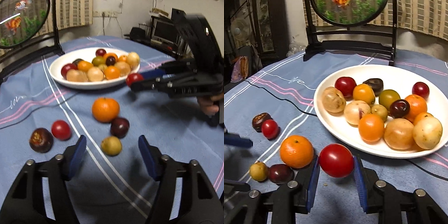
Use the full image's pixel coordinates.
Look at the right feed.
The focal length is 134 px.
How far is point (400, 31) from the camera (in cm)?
75.9
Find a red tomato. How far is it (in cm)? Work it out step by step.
Position in the image: (336, 160)
Opposite edges: (318, 160), (353, 160)
Size in the image = 353 - 318 = 35 px
Actual size ≈ 3.1 cm
Distance = focal length · actual size / size in the image = 134 · 3.1 / 35 = 11.9 cm
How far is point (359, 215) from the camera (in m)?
0.116
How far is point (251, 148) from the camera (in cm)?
19.8
